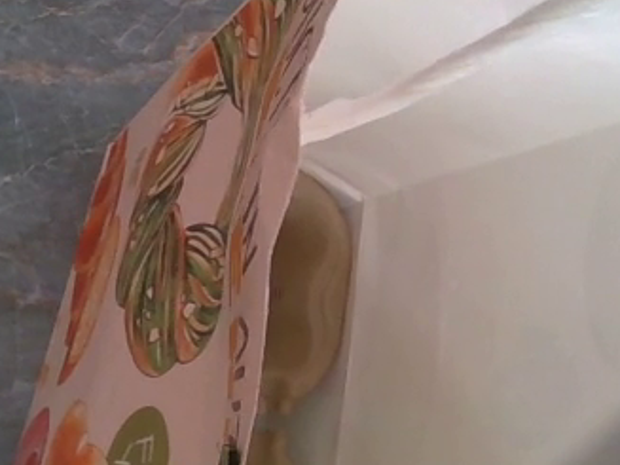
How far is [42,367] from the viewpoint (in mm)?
290

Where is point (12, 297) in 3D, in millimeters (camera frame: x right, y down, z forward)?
(-128, 28, 309)

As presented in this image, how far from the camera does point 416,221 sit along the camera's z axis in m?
0.290

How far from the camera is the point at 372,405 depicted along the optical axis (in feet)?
0.889

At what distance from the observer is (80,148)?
33.3 cm

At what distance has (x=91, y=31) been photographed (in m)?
0.344

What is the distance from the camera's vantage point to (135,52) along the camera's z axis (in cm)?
35.3

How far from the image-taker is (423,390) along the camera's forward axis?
0.266m

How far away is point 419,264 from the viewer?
0.935ft

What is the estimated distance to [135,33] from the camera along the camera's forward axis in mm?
354
